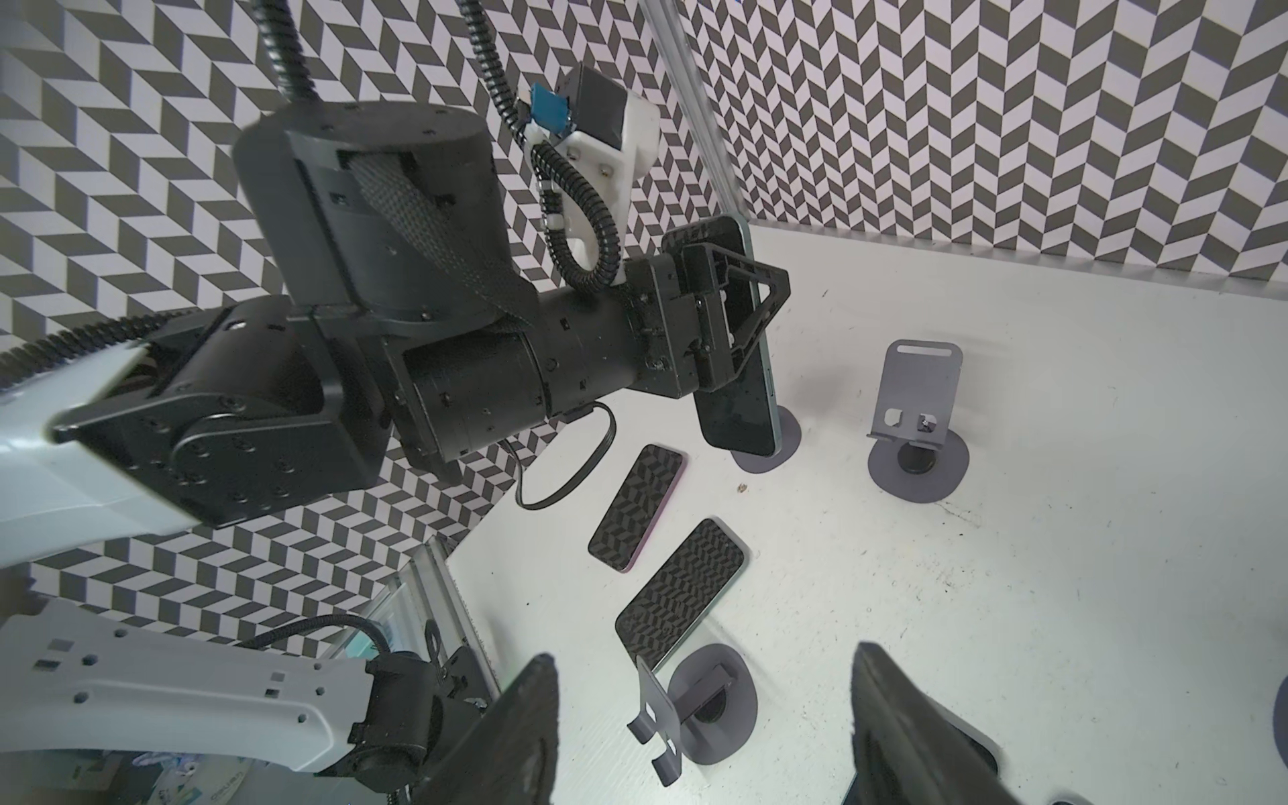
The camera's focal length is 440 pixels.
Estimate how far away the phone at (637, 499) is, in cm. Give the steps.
Actual size ≈ 14.8 cm
Edge pixels: (605, 563), (664, 448)
Size in the image = √((664 - 605)² + (563 - 448)²) = 129 px
Distance from the camera = focal length × actual size / size in the image = 440 × 14.8 / 129 = 50.5 cm
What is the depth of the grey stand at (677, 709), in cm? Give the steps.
Actual size ≈ 10.8 cm
Edge pixels: (631, 732), (750, 675)
Size in the image = √((750 - 631)² + (732 - 675)²) = 132 px
Distance from the camera = focal length × actual size / size in the image = 440 × 10.8 / 132 = 36.0 cm
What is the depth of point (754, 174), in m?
0.726
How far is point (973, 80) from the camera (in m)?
0.432
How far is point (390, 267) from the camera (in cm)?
14.0
